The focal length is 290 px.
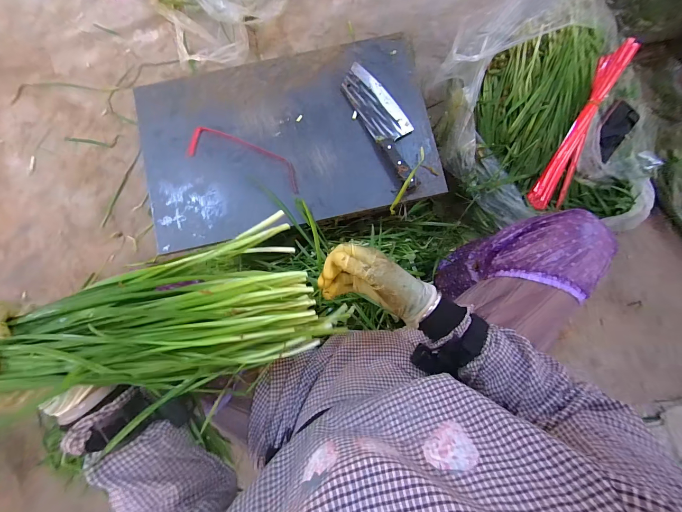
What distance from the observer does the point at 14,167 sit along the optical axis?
0.898 m

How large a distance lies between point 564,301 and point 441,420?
294mm

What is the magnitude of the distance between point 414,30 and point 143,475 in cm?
127.4

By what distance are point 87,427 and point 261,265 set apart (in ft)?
1.401

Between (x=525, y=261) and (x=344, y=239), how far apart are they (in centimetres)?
36.6

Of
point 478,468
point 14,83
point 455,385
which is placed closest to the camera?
point 478,468

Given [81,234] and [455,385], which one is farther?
[81,234]

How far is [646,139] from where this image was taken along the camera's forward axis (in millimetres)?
690

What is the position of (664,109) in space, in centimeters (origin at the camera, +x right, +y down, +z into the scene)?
(110.2, -49.9, 100.2)

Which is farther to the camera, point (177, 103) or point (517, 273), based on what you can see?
point (177, 103)

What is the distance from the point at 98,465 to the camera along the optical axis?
0.295 meters

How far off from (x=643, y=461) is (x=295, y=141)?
2.132 ft

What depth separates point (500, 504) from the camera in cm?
20.2

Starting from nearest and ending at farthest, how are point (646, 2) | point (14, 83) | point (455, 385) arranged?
point (455, 385)
point (646, 2)
point (14, 83)

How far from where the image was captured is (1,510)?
80.7cm

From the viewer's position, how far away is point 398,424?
0.952 ft

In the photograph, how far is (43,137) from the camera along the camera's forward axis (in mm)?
921

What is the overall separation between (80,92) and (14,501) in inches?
47.59

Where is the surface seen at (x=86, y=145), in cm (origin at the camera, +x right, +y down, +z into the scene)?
(-79.1, -34.4, 91.4)

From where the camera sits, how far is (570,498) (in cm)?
19.5

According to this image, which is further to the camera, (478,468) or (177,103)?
(177,103)

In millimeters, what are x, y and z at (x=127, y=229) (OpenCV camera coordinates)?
(-647, -79, 893)

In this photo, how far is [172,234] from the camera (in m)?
0.580
